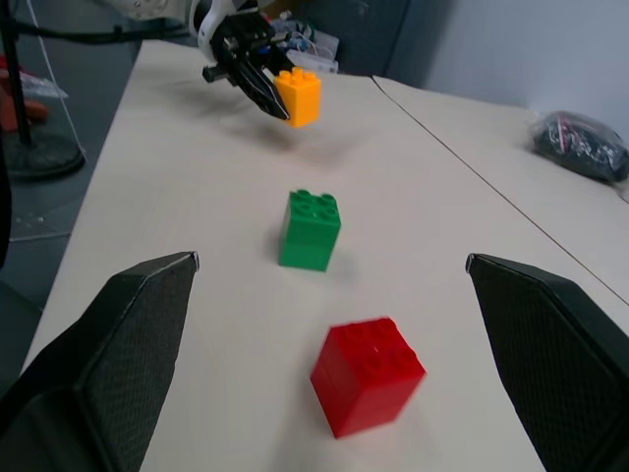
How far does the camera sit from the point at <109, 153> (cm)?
30.3 cm
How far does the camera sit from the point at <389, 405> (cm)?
15.5 cm
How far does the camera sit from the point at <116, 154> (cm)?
30.4 cm
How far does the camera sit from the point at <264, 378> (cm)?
17.2 cm
